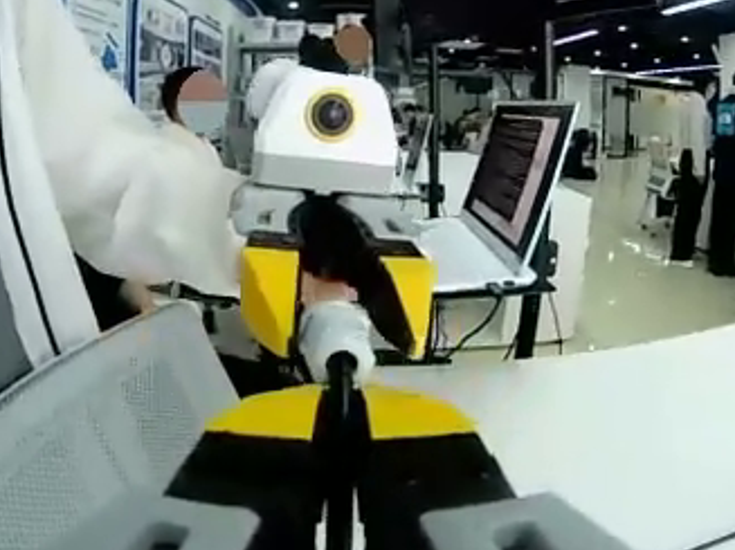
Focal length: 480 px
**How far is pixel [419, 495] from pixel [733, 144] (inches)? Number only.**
141.1

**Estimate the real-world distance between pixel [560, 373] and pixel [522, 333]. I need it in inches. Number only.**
7.2

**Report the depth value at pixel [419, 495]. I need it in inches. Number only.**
2.9

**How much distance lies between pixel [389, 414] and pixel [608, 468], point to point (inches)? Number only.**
18.9

